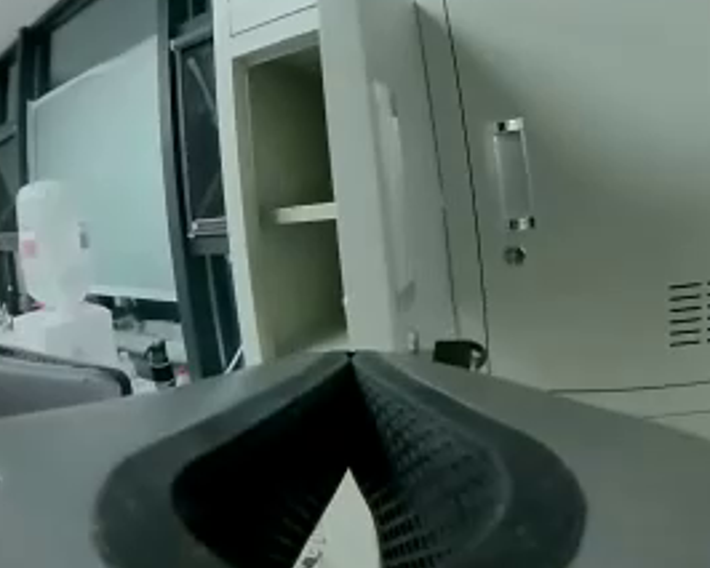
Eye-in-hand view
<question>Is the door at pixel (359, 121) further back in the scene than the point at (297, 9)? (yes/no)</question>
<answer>No.</answer>
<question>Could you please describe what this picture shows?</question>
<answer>A dark gripper is in the foreground, facing pale cabinets, one of which is open with a shelf inside, while a white bottle-shaped object stands near dark-framed windows on the left.</answer>
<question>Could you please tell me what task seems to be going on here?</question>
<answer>Possibly opening or closing a cabinet door.</answer>
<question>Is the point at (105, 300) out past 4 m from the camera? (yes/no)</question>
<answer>No.</answer>
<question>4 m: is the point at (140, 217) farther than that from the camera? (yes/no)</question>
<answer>No.</answer>
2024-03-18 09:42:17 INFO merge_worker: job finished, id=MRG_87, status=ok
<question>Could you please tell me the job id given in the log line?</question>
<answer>The job id in the log line is MRG_87.</answer>
